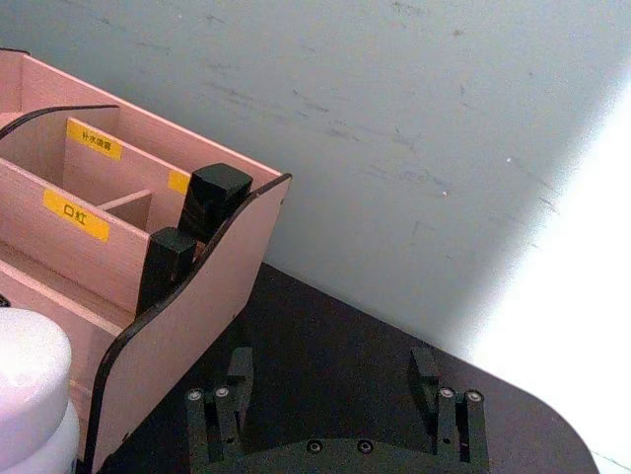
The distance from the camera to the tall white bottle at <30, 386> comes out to 0.091 m.
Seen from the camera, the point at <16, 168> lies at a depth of 0.242 m.
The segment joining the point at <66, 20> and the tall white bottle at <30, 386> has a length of 0.479 m.
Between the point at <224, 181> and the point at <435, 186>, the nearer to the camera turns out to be the point at <224, 181>.
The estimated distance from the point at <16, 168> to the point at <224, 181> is 0.134 m.
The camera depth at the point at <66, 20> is 0.425 m.
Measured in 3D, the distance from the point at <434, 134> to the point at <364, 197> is 0.093 m.
